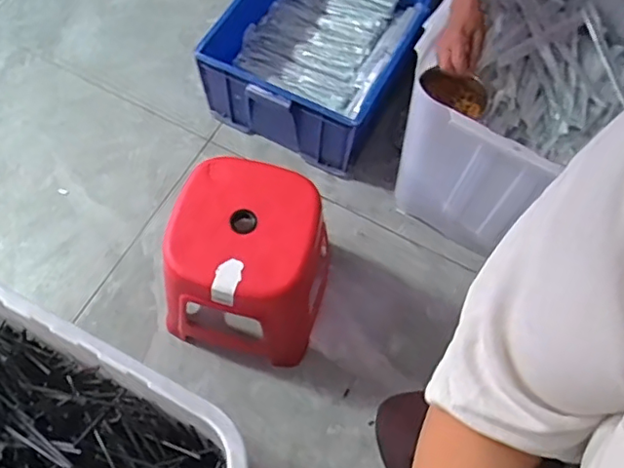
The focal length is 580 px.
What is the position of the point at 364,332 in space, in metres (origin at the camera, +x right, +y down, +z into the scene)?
(0.106, 0.204, 1.242)

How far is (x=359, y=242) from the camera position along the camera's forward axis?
132.0cm

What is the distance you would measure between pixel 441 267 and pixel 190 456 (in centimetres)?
68.1

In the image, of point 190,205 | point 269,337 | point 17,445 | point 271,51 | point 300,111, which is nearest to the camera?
point 17,445

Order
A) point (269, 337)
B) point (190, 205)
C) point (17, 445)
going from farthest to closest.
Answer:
point (269, 337)
point (190, 205)
point (17, 445)

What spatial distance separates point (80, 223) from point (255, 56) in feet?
1.895

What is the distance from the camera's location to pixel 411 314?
125.5 centimetres

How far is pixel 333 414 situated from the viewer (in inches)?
46.53

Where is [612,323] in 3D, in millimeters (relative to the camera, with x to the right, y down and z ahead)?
(106, 31, 220)

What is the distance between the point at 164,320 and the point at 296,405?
0.327 meters

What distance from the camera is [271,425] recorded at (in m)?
1.173

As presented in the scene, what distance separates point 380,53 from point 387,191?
13.49 inches

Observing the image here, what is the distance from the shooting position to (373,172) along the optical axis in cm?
145.9

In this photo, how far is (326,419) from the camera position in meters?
1.181

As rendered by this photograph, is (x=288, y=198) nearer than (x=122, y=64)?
Yes

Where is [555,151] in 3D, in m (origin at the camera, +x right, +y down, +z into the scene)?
(0.441, -0.152, 1.100)

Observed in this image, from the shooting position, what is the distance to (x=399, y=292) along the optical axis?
128.0cm

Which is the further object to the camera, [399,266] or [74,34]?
[74,34]

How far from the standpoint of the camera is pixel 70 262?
1237 mm

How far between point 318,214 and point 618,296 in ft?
2.663

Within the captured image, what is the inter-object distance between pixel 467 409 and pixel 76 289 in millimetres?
1101

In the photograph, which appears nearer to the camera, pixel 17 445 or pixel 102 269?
pixel 17 445

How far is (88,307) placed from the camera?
1.249 m
